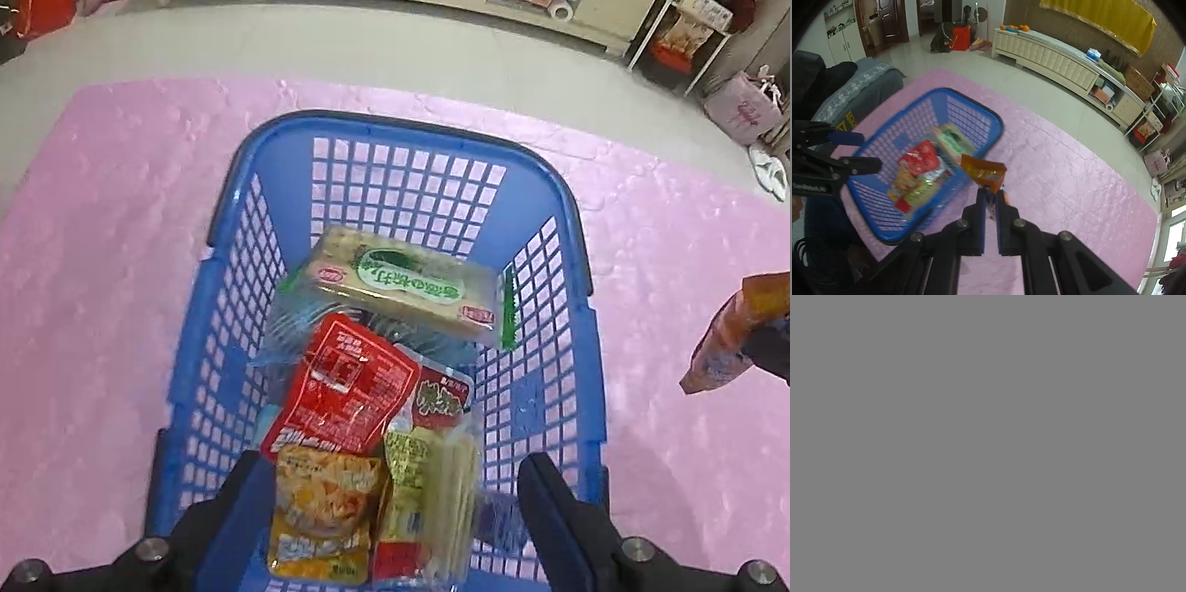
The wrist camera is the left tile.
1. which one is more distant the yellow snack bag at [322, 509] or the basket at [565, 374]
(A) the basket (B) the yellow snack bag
B
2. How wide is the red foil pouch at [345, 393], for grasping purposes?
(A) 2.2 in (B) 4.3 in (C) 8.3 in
A
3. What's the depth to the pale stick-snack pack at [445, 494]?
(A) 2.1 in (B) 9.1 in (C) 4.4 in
B
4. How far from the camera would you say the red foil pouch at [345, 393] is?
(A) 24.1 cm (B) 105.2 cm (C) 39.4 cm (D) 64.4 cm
A
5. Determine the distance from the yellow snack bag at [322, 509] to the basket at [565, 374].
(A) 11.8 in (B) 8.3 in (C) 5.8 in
C
